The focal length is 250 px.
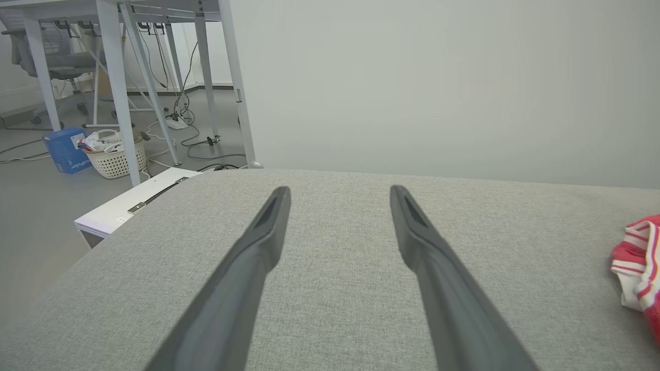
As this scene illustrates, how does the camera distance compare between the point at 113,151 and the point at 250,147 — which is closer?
the point at 250,147

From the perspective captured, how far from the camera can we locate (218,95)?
2831 millimetres

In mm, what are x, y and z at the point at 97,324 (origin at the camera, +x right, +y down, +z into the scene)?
(-209, 133, 215)

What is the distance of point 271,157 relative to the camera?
746mm

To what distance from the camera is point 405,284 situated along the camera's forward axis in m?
0.242

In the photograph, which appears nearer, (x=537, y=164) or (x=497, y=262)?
(x=497, y=262)

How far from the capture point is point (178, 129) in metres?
1.787

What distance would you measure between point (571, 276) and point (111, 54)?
1.222 metres

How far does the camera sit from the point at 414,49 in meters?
0.541

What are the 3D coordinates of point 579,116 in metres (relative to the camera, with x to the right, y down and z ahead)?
(0.559, -0.137, 0.541)

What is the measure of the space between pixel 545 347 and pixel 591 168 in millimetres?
637

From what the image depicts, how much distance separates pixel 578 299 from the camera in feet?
0.726

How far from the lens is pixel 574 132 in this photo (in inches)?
22.01

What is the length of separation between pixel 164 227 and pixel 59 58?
8.007 feet

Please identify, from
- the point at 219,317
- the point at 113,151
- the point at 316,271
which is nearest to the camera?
the point at 219,317

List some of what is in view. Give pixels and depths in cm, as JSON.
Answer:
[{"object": "laundry basket", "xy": [116, 154], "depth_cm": 113.9}]

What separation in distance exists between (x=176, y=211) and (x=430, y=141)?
0.566 meters

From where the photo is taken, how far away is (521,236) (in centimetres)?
29.4
